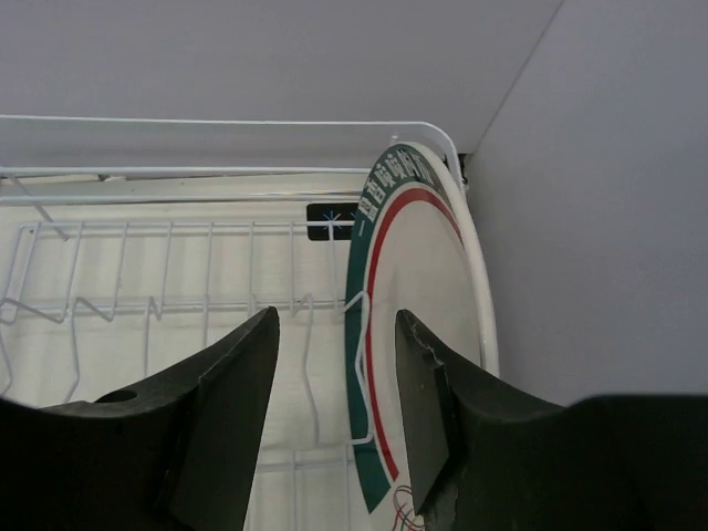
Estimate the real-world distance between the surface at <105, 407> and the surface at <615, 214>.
0.243 m
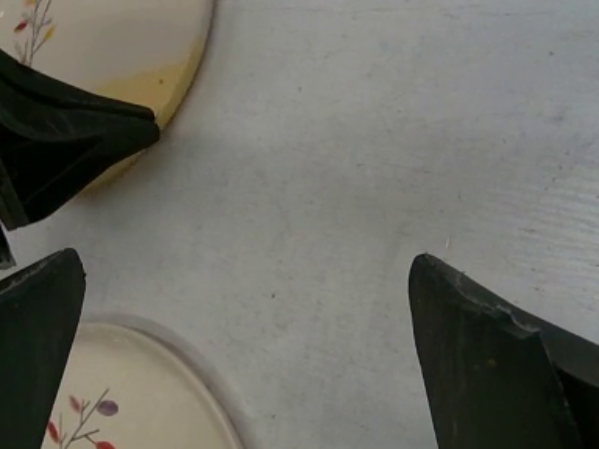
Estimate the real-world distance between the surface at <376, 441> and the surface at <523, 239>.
0.097 m
